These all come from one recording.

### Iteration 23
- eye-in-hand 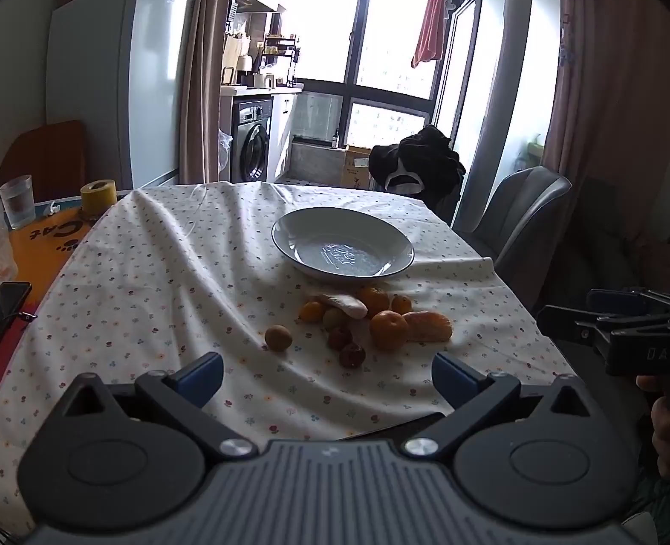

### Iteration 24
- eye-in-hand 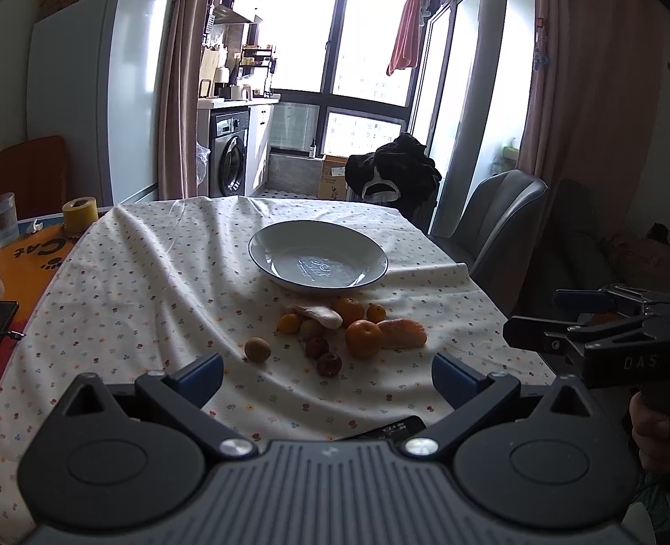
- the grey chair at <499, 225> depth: 102.9 centimetres
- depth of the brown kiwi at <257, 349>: 31.2 centimetres
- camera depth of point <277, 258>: 48.5 centimetres
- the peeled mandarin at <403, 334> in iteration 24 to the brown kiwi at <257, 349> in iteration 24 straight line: 17.4 centimetres
